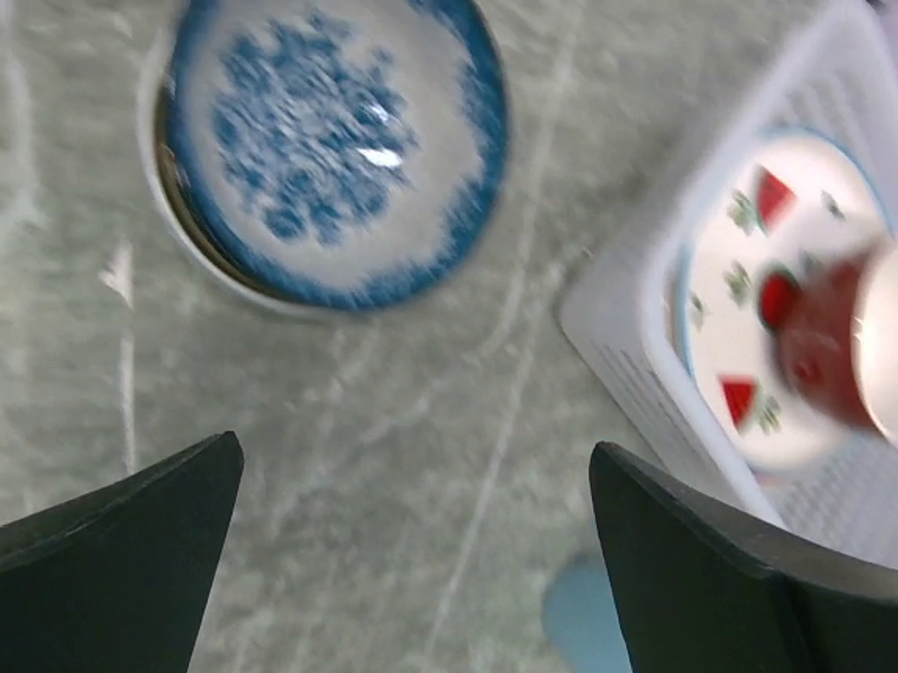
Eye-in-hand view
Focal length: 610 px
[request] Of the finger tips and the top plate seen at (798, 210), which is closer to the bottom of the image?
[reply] the finger tips
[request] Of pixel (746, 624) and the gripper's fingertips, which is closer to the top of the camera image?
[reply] the gripper's fingertips
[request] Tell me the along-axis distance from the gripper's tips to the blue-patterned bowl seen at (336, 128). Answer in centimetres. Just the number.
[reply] 14.2
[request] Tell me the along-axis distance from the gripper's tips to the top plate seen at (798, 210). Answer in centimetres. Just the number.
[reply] 23.8
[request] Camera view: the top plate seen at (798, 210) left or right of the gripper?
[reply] right
